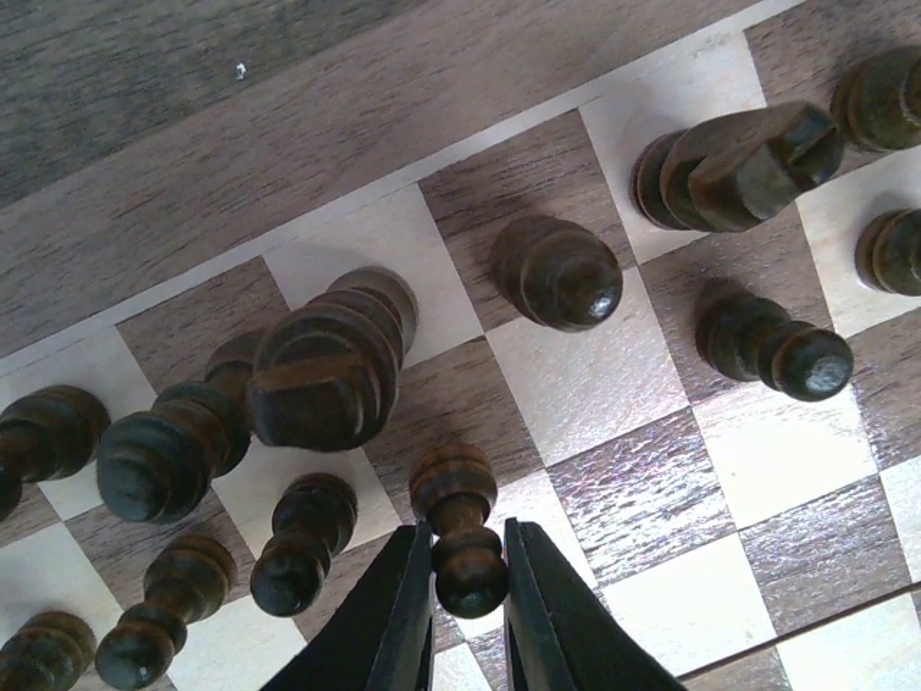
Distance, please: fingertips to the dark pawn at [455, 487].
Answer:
0.5 in
